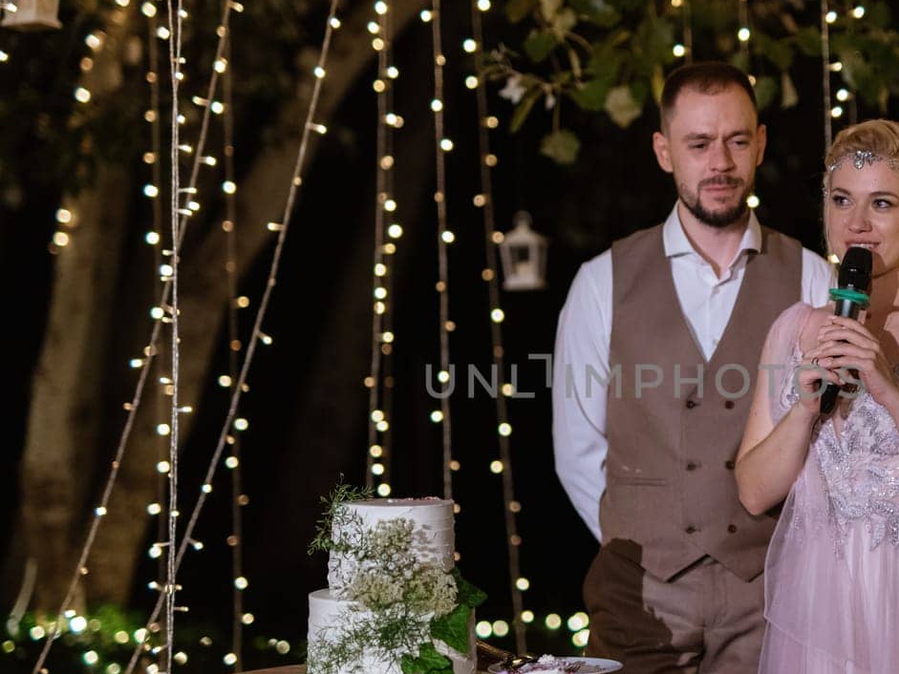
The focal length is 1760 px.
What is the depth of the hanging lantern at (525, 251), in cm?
596.5
